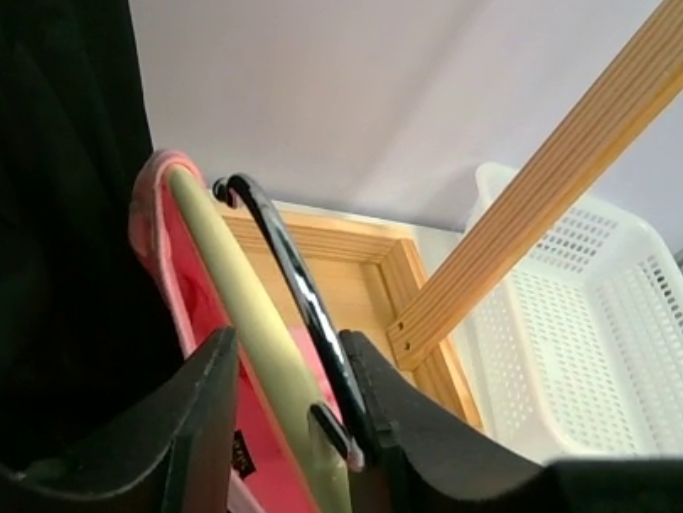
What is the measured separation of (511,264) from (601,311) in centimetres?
36.1

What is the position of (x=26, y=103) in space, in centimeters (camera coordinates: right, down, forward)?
(-15.8, -7.7, 32.0)

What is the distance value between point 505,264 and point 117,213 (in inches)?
11.62

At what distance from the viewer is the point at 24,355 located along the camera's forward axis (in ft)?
0.893

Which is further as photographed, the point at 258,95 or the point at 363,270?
the point at 363,270

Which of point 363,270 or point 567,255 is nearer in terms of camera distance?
point 363,270

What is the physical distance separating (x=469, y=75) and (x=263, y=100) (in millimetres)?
198

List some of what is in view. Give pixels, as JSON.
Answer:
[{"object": "black hook", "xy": [295, 277]}, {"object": "yellowish hanger", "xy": [216, 260]}]

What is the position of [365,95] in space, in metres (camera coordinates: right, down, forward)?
(0.022, -0.152, 0.627)

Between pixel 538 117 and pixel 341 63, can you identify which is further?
pixel 538 117

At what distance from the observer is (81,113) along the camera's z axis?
0.360 m

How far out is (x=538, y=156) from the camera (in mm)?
496

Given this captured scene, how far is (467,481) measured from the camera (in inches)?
2.70

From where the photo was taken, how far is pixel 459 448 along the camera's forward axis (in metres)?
0.083

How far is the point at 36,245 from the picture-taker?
27.8cm

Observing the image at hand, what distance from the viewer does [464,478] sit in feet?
0.231

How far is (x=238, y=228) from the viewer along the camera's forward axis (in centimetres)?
60.1

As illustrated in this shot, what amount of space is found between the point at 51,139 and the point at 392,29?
0.337m
